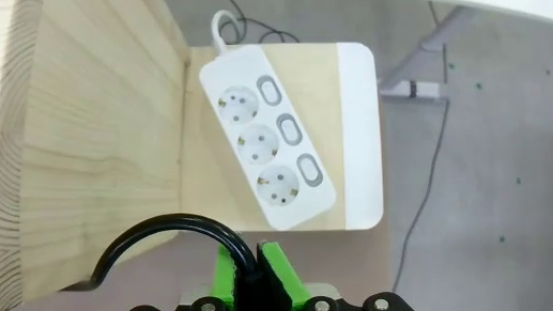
1. What's the physical length of the white power strip?
174 millimeters
2. The white power strip: how wide?
67 millimeters
3. depth of the white power strip
349 millimeters
